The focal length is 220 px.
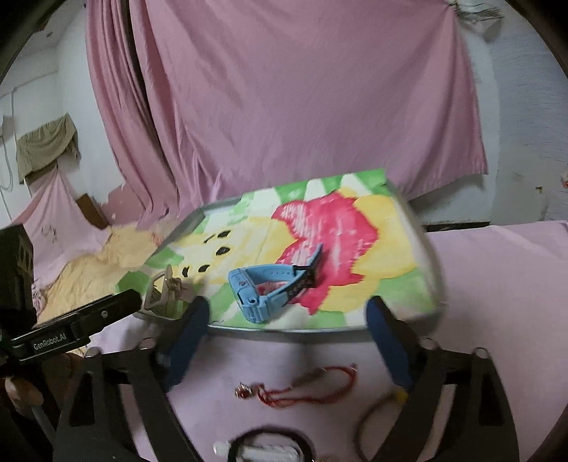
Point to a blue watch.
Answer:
(272, 290)

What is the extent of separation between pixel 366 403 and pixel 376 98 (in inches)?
37.66

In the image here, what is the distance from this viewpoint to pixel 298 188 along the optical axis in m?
0.347

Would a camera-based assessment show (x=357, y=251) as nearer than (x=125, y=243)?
Yes

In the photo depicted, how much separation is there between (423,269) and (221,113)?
966 mm

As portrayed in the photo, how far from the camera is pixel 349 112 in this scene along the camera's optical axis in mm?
760

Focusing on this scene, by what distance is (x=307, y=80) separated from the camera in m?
0.718

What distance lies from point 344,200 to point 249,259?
0.160m

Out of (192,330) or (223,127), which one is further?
(223,127)

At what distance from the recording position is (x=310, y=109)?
2.574ft

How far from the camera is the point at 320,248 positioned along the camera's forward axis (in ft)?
0.749

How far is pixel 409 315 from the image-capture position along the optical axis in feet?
0.475

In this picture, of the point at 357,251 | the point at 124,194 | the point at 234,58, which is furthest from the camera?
the point at 124,194

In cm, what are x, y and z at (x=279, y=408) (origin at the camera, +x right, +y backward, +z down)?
(-0.5, -12.2, 12.1)

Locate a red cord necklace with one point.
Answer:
[305, 389]

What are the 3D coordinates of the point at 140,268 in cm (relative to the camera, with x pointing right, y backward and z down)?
(-21.1, -26.4, 4.2)

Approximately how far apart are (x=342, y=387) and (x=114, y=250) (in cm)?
187.9

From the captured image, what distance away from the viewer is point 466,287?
0.498 feet

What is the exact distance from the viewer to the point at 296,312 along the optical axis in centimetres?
19.0
